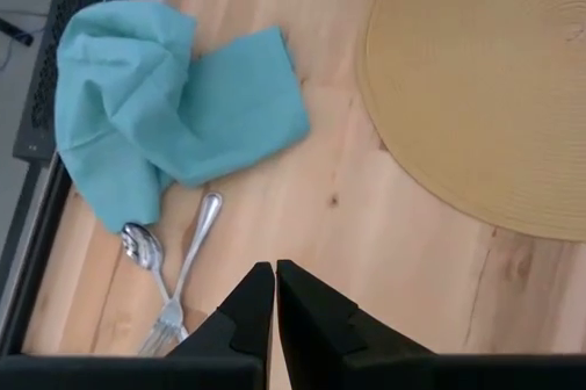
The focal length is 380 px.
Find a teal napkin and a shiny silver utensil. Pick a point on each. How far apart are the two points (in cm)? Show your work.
Teal napkin: pixel (167, 117), depth ≈ 38.9 cm
Shiny silver utensil: pixel (169, 320), depth ≈ 40.0 cm
Difference across the image ≈ 21.3 cm
Depth difference = 40.0 - 38.9 = 1.1 cm
Straight-line distance = √(difference across the image² + depth difference²) = √(21.3² + 1.1²) = 21.3 cm
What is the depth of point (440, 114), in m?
0.355
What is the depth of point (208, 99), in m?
0.423
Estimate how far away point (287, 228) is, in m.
0.385
